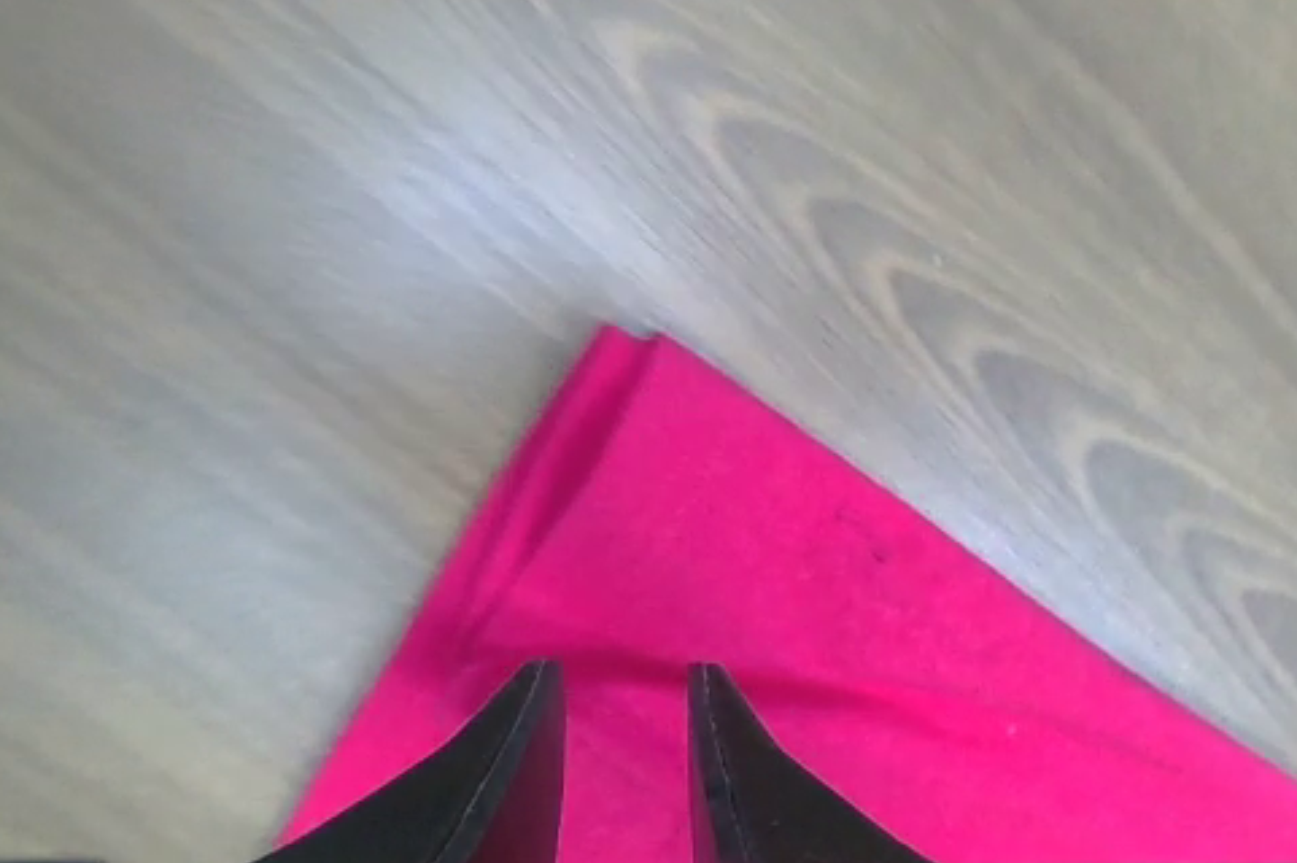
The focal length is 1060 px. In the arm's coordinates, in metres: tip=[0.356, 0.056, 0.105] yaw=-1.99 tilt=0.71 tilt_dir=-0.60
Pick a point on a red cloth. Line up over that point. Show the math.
Red cloth: pixel (664, 527)
Spot straight below the gripper: (578, 569)
Offset right in the picture ≈ 0.019 m
Offset up in the picture ≈ 0.009 m
Picture right, in the arm's axes = (cos(yaw), sin(yaw)) = (cos(-1.99), sin(-1.99)) = (-0.407, -0.913)
Picture up, in the arm's axes = (-sin(yaw), cos(yaw)) = (0.913, -0.407)
Move = offset right × picture right + offset up × picture up = 0.019 × (-0.407, -0.913) + 0.009 × (0.913, -0.407) = (0.000, -0.021) m
Goal = tip + move = (0.356, 0.056) + (0.000, -0.021) = (0.356, 0.035) m
Length of the move = √(0.000² + (-0.021)²) = 0.021 m
Lined up to begin with (within 0.02 m)? 0.021 ≥ 0.02, so no
